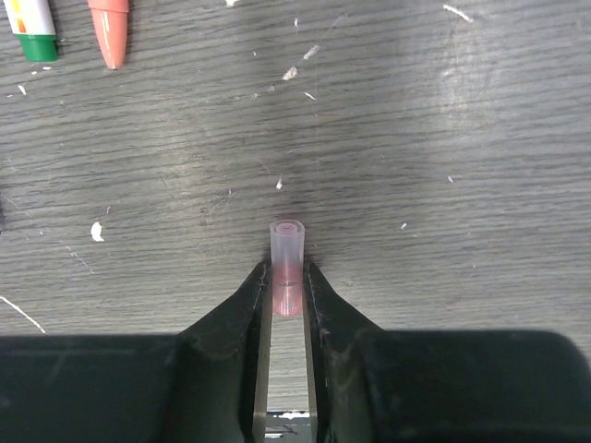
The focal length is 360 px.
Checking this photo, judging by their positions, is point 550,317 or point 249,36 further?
point 550,317

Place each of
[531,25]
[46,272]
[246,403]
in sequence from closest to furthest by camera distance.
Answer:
1. [246,403]
2. [531,25]
3. [46,272]

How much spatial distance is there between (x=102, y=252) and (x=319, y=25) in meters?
0.123

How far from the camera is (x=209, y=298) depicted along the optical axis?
0.161 meters

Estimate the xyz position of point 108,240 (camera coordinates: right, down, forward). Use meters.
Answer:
(-0.076, 0.006, 0.150)

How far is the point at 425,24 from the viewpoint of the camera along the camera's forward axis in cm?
10.6

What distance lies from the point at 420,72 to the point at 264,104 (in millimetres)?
51

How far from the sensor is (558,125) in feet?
0.382

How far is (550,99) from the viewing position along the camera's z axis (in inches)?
4.45

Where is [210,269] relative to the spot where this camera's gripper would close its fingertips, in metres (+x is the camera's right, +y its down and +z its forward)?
(-0.032, 0.001, 0.004)

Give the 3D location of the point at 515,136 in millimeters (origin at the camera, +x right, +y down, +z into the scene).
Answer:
(75, -30, 119)

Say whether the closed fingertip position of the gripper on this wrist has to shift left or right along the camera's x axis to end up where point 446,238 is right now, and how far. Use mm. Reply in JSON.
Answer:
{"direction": "right", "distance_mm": 62}

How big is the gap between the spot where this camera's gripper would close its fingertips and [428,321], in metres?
0.067

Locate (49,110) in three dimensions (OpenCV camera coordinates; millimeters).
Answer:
(-85, -41, 127)

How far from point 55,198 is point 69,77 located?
0.161 ft

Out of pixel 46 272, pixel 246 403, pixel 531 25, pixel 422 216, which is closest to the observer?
pixel 246 403

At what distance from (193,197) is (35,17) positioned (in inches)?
2.80

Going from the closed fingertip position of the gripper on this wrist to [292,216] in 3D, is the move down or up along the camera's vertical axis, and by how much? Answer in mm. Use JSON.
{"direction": "up", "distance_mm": 21}

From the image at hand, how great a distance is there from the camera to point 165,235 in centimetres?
14.7

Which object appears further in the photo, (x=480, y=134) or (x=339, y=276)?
(x=339, y=276)

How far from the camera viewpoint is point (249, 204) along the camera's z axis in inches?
5.44

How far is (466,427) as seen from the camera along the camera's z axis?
2.9 centimetres

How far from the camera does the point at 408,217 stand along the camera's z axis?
136 mm

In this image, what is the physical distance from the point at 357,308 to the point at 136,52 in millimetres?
128

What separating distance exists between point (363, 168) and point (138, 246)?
0.316ft

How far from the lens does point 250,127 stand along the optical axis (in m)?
0.125

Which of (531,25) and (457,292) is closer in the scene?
(531,25)
